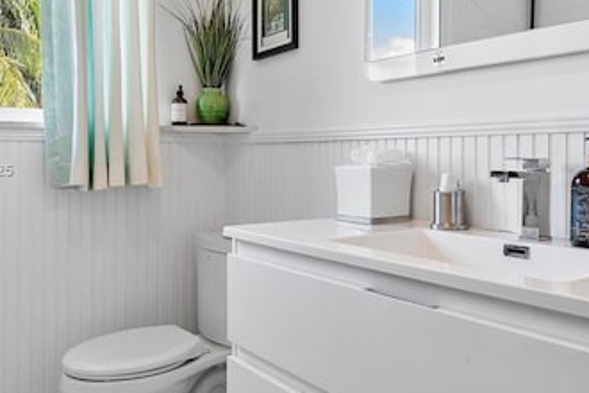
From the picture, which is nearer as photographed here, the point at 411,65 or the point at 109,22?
the point at 411,65

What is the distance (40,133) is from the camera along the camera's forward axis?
6.92ft

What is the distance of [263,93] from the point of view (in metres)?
2.29

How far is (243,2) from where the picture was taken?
7.88 feet

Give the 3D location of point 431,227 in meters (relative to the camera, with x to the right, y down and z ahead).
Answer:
(0.34, 0.08, 1.43)

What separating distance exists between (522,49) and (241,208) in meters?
1.40

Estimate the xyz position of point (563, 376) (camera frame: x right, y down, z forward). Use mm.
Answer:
(332, 221, 715)

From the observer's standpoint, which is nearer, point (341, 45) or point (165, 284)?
point (341, 45)

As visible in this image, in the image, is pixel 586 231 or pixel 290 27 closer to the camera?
pixel 586 231

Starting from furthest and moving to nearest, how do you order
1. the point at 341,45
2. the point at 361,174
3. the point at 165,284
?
the point at 165,284 → the point at 341,45 → the point at 361,174

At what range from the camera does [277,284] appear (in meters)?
1.29

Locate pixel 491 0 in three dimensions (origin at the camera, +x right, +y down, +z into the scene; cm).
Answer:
(47, -46, 136)

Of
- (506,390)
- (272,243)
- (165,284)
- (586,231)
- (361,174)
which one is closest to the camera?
(506,390)

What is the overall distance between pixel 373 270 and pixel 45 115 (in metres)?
1.45

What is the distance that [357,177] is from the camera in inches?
61.3

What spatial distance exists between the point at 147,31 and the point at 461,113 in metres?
1.25

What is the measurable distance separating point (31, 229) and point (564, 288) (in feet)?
6.04

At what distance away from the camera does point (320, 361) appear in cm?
116

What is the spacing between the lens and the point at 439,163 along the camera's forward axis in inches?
60.6

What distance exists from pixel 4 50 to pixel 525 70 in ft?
5.85

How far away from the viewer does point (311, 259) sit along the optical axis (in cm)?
121

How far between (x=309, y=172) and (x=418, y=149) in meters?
0.53

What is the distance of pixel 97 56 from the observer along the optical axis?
82.1 inches
